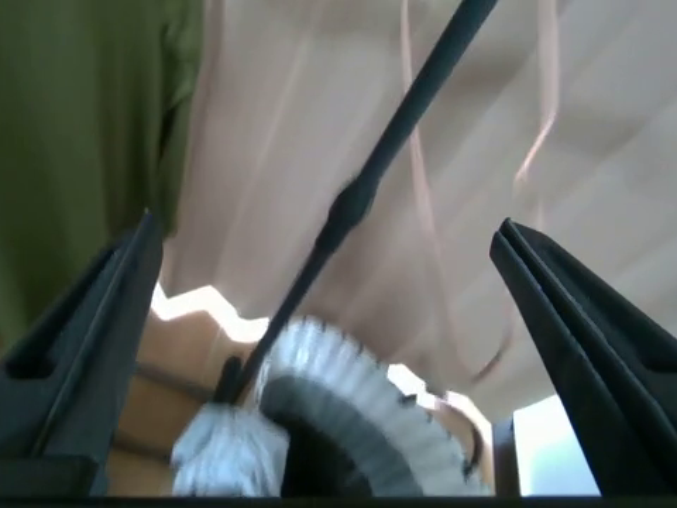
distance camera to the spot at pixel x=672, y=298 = 86cm.
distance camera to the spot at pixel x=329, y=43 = 62cm.
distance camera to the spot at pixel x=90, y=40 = 43cm.
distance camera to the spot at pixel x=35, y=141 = 45cm.
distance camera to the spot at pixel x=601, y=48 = 61cm.
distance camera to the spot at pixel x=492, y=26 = 59cm.
